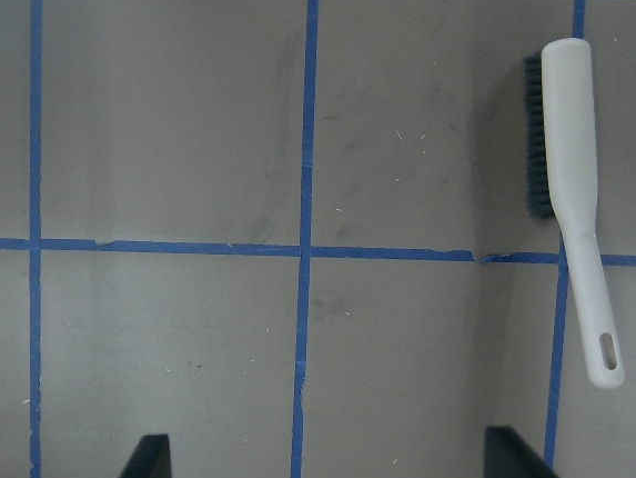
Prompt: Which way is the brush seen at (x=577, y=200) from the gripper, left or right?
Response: Right, I think.

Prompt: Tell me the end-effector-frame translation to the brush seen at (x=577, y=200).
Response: Move the gripper 21.9 centimetres to the right, 7.6 centimetres up and 26.1 centimetres forward.

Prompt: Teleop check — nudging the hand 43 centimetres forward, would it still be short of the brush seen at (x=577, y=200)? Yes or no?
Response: No.

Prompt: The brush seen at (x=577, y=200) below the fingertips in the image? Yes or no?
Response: No.

